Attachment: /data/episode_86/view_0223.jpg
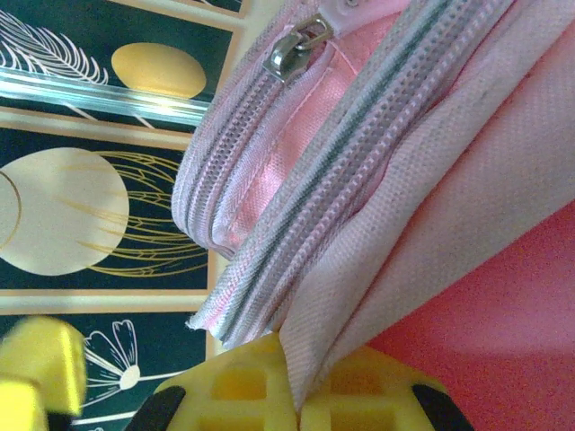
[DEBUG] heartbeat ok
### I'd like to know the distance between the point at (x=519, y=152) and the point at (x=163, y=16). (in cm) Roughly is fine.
66

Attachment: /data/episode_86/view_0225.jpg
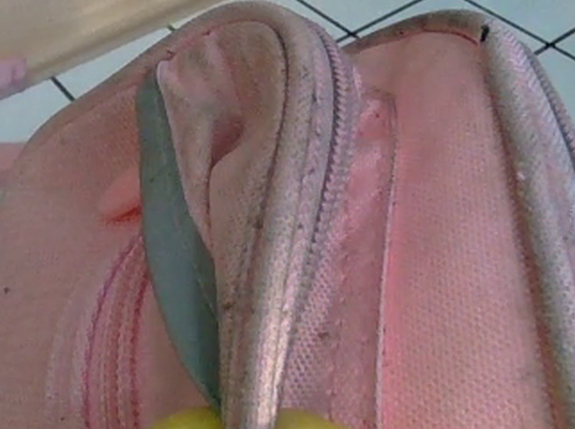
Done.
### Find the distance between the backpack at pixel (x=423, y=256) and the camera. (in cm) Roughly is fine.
12

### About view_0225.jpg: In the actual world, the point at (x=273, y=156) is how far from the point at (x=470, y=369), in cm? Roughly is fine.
4

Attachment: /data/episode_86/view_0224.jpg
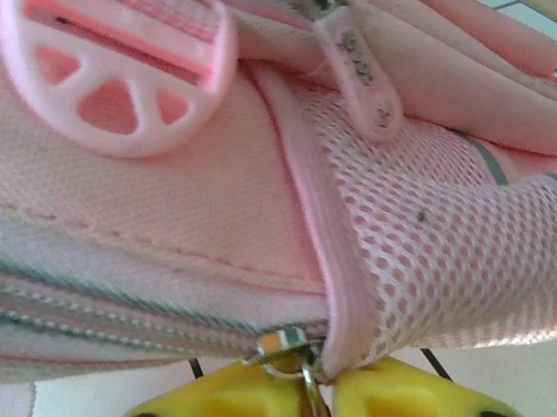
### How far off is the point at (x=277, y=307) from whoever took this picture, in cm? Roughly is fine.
7

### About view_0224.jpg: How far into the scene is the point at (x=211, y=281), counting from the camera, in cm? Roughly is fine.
7

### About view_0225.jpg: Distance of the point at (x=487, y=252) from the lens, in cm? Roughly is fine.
12

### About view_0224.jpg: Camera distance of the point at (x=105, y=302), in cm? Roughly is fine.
6

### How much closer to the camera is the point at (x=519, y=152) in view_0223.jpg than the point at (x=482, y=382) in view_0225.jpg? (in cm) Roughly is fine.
4

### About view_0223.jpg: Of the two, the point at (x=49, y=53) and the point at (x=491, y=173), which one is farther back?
point at (x=49, y=53)

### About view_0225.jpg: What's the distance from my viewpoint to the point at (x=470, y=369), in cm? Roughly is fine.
11

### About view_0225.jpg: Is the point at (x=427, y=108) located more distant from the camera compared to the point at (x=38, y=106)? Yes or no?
No.

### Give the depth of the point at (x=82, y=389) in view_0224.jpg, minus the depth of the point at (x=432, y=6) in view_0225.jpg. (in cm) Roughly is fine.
-35

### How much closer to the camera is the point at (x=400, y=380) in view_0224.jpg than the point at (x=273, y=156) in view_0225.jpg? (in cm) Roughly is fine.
4

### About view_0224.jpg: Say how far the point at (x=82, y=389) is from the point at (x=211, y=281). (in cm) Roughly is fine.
18

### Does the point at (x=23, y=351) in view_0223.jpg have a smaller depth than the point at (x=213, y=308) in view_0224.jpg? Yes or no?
No.

